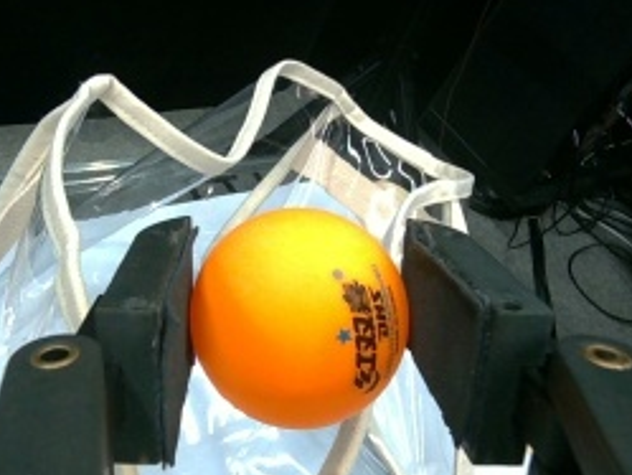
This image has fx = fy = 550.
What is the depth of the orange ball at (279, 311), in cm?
8.6
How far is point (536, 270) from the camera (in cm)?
147.1
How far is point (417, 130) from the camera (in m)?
1.482
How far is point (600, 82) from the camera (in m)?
1.294
